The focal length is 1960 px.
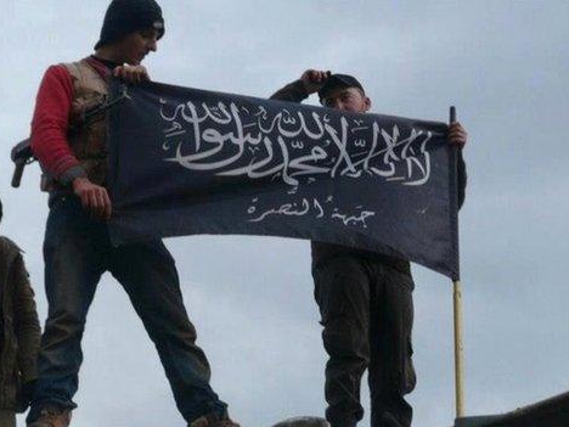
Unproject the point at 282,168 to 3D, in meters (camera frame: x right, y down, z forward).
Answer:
(-0.01, -0.24, 10.36)

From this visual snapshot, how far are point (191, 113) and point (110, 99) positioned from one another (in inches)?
27.9

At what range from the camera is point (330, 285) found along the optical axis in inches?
385

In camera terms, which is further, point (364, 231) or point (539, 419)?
point (364, 231)

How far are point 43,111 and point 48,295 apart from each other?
88 cm

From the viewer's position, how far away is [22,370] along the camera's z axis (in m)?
9.18

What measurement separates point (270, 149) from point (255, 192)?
0.92ft

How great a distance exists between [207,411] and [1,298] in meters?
1.11

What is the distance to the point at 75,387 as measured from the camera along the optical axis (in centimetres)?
896

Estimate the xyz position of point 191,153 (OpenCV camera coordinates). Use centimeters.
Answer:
(-48, -31, 1010)

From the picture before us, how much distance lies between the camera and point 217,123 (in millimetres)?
10290

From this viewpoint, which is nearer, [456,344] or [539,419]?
[539,419]

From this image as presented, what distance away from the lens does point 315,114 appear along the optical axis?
10.5 m

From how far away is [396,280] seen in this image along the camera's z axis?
392 inches

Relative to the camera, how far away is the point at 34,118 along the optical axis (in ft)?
30.7

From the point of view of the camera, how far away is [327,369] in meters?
9.65

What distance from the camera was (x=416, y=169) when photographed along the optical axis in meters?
10.7

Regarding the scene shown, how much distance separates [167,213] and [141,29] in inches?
36.5

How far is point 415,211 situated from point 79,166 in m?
2.14

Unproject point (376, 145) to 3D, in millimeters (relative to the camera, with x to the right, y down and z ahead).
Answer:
(498, -370, 10639)
